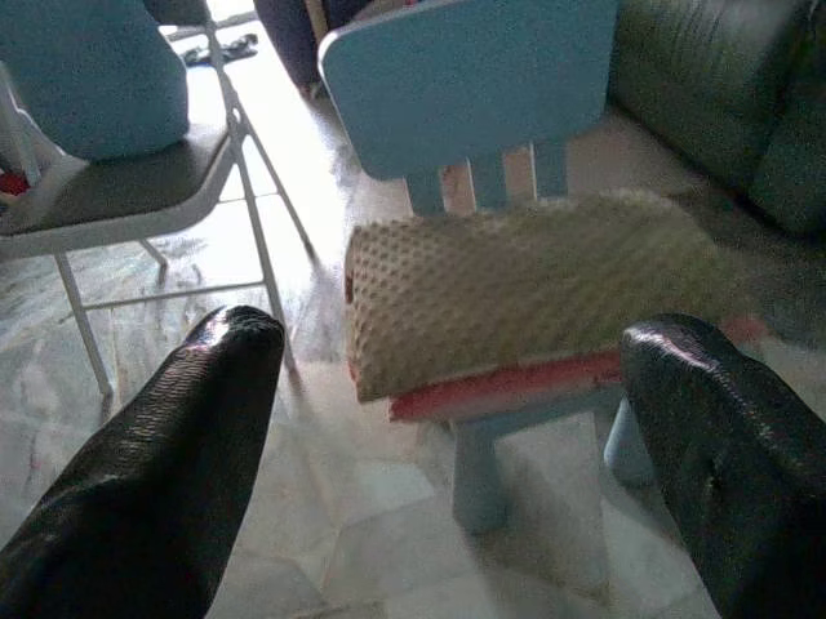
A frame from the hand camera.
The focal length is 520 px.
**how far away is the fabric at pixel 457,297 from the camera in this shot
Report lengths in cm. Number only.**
56.2

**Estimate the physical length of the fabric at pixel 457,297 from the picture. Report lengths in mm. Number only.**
408

